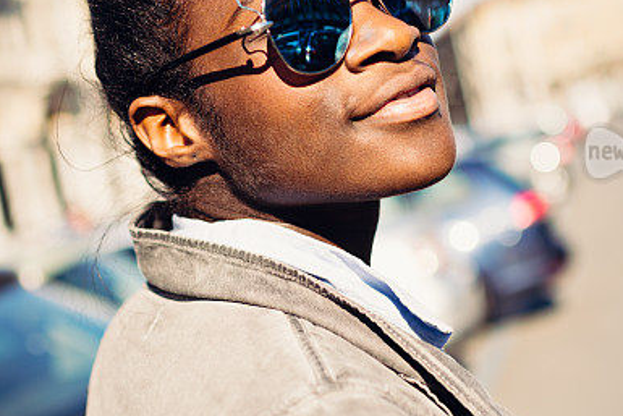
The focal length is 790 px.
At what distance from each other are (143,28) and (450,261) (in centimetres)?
506

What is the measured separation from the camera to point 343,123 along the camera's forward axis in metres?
1.20

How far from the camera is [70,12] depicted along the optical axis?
7.08ft

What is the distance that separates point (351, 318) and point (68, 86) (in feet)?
4.56

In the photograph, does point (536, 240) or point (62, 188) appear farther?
point (62, 188)

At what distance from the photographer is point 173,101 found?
1.29 meters

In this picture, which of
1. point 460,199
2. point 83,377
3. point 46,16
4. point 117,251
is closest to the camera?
point 83,377

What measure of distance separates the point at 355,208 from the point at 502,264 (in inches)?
242

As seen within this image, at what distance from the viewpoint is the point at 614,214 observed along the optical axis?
1393 cm

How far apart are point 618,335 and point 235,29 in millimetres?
6211

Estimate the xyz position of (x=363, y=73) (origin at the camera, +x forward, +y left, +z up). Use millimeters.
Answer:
(1255, -83, 216)

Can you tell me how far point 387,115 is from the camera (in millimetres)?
1231

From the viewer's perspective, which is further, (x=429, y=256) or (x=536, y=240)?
(x=536, y=240)

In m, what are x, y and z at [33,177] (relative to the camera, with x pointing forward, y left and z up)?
(27.26, 9.70, 1.09)

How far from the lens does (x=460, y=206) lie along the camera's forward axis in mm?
7095

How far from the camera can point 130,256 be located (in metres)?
5.42

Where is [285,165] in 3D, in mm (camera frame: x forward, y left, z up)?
(1189, 39, 64)

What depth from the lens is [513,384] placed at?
5835 mm

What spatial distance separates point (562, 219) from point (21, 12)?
2098 centimetres

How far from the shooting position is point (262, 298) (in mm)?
955

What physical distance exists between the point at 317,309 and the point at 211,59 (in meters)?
0.49

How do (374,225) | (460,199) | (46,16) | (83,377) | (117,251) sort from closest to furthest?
(374,225)
(83,377)
(117,251)
(460,199)
(46,16)

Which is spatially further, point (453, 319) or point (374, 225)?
point (453, 319)
